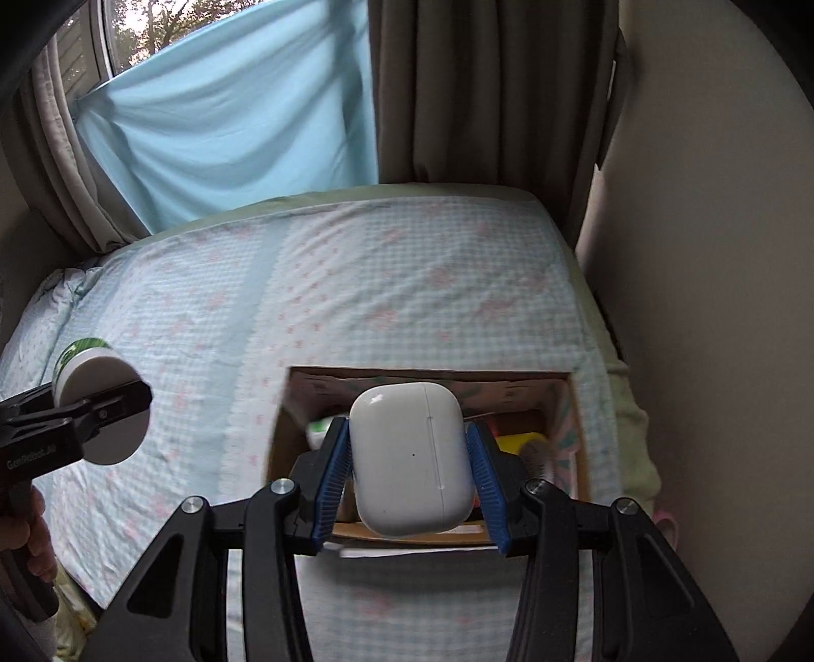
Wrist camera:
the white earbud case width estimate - 41 mm.
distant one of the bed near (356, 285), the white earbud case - The bed.
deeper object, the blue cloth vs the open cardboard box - The blue cloth.
